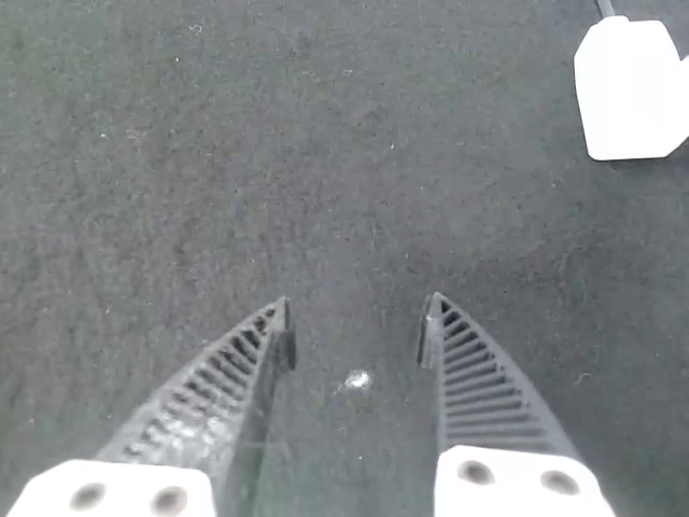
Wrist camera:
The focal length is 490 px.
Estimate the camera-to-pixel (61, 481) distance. 7.4 centimeters
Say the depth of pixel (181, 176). 20.0 centimeters
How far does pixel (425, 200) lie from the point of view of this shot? 18.4 centimeters
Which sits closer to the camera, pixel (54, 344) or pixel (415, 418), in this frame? pixel (415, 418)
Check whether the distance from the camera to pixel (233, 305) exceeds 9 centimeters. yep
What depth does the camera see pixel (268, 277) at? 18.2 centimeters
